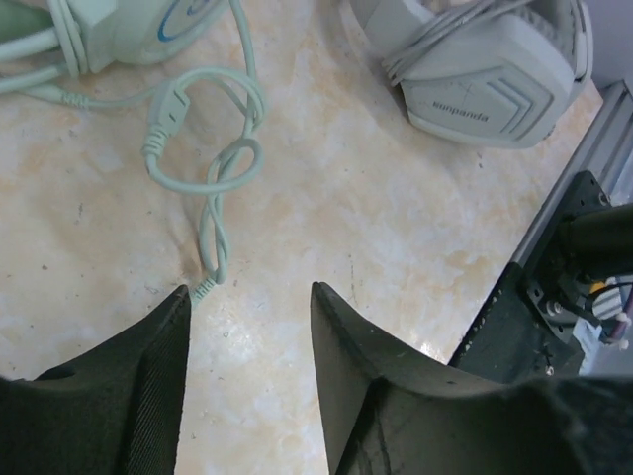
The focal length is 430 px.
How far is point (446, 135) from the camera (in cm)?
32.7
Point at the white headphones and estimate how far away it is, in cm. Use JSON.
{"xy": [490, 59], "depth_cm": 26.4}
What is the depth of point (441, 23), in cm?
26.9
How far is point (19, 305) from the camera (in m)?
0.188
